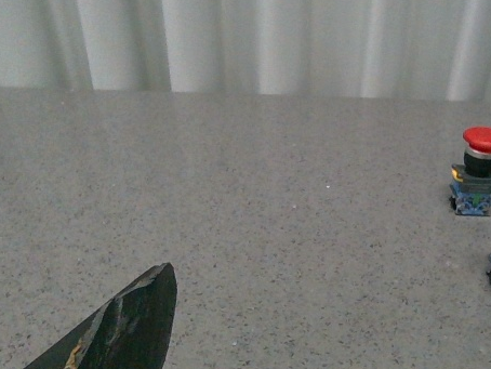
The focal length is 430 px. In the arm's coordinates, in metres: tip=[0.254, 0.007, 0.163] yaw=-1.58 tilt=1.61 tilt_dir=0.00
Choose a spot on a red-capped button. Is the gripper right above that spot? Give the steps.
Red-capped button: pixel (483, 139)
Going straight down, the gripper lands: below the image
Offset right in the image ≈ 0.146 m
Offset up in the image ≈ 0.264 m
Image right, in the arm's axes = (cos(yaw), sin(yaw)) = (cos(-1.58), sin(-1.58)) = (-0.009, -1.000)
Image up, in the arm's axes = (-sin(yaw), cos(yaw)) = (1.000, -0.009)
Move = offset right × image right + offset up × image up = 0.146 × (-0.009, -1.000) + 0.264 × (1.000, -0.009) = (0.263, -0.148) m
New position = tip + move = (0.254, 0.007) + (0.263, -0.148) = (0.517, -0.141) m
Distance to move = √(0.263² + (-0.148)²) = 0.302 m
Lined up (within 0.02 m)? 0.302 ≥ 0.02, so no
